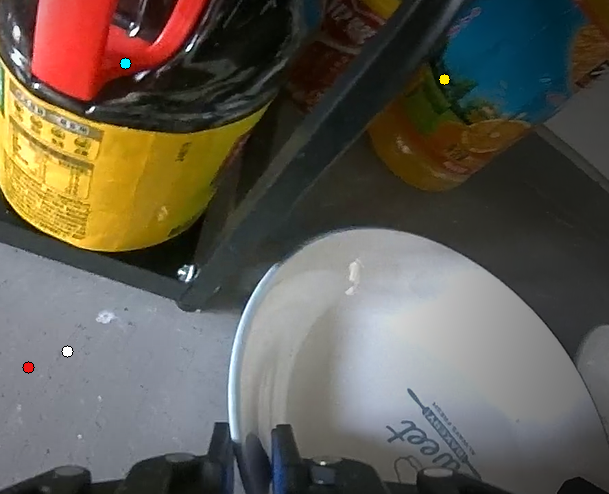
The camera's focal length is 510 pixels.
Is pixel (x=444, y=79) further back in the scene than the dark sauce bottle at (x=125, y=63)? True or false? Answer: true
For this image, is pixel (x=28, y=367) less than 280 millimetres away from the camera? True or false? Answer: true
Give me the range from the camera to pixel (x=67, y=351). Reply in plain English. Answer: Along the camera's viewing axis, pixel (x=67, y=351) is 187 millimetres out.
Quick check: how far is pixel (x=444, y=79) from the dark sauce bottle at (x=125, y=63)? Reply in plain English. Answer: In the real scene, pixel (x=444, y=79) and the dark sauce bottle at (x=125, y=63) are separated by 190 millimetres, point to point.
